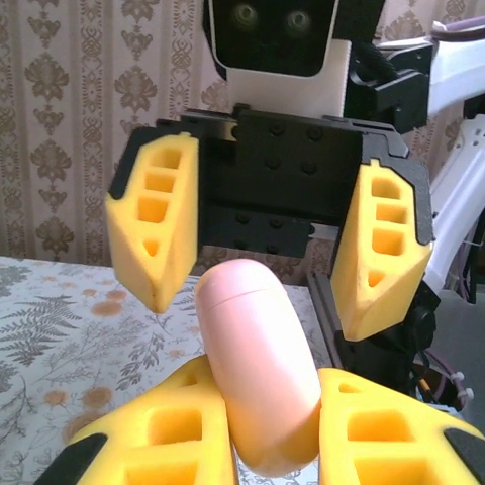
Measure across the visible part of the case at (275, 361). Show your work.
Actual span ≈ 1.9 cm
Edge pixels: (215, 380), (311, 350)
Span in the image = √((311 - 215)² + (380 - 350)²) = 101 px
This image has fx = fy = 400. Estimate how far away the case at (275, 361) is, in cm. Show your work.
Distance from the camera = focal length · actual span / span in the image = 400 · 1.9 / 101 = 7.5 cm
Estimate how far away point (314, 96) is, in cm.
16.2
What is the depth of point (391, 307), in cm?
12.5
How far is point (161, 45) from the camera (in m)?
0.615
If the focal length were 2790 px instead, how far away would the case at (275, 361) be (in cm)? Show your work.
Distance from the camera = focal length · actual span / span in the image = 2790 · 1.9 / 101 = 52.5 cm
